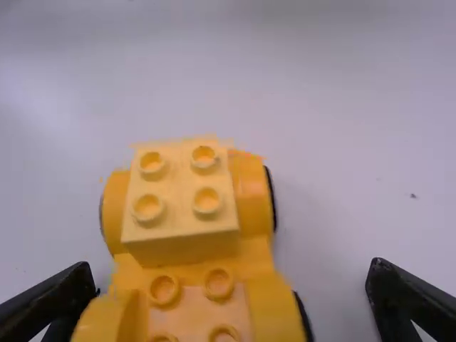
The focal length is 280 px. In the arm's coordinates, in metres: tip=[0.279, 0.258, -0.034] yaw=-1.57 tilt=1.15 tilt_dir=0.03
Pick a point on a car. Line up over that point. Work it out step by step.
Car: pixel (249, 246)
Going straight down, the gripper lands at: (230, 276)
Error right in the image ≈ 0.006 m
Error up in the image ≈ 0.004 m
Image right, in the arm's axes = (cos(yaw), sin(yaw)) = (cos(-1.57), sin(-1.57)) = (0.001, -1.000)
Image up, in the arm's axes = (-sin(yaw), cos(yaw)) = (1.000, 0.001)
Move = error right × image right + error up × image up = 0.006 × (0.001, -1.000) + 0.004 × (1.000, 0.001) = (0.004, -0.006) m
Target = tip + move = (0.279, 0.258) + (0.004, -0.006) = (0.283, 0.252) m
Distance to move = √(0.004² + (-0.006)²) = 0.007 m
Lined up before moving (within 0.02 m)? 0.007 < 0.02, so yes
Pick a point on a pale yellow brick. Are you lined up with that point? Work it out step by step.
Pale yellow brick: pixel (187, 191)
Going straight down, the gripper lands at: (230, 276)
Error right in the image ≈ -0.011 m
Error up in the image ≈ 0.014 m
Image right, in the arm's axes = (cos(yaw), sin(yaw)) = (cos(-1.57), sin(-1.57)) = (0.001, -1.000)
Image up, in the arm's axes = (-sin(yaw), cos(yaw)) = (1.000, 0.001)
Move = error right × image right + error up × image up = -0.011 × (0.001, -1.000) + 0.014 × (1.000, 0.001) = (0.014, 0.011) m
Target = tip + move = (0.279, 0.258) + (0.014, 0.011) = (0.293, 0.269) m
Distance to move = √(0.014² + 0.011²) = 0.018 m
Lined up (within 0.02 m)? 0.018 < 0.02, so yes
